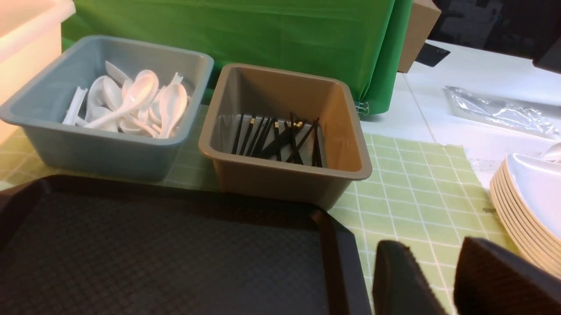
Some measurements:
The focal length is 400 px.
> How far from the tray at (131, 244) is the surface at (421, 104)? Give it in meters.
~0.735 meters
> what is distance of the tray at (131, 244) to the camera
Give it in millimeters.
472 millimeters or so.
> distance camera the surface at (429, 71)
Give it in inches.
I'd estimate 45.6 inches.
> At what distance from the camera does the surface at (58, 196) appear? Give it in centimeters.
51.8 centimeters, roughly.
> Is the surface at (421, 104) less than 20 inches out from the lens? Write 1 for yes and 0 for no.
0
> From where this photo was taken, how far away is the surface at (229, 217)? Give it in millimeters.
Roughly 530 millimeters from the viewpoint.
